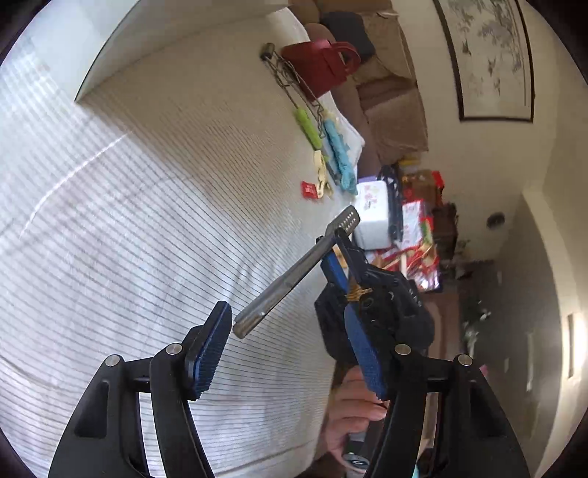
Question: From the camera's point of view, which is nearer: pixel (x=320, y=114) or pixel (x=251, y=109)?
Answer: pixel (x=251, y=109)

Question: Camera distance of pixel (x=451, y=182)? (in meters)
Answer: 2.043

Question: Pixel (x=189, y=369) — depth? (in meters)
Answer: 0.064

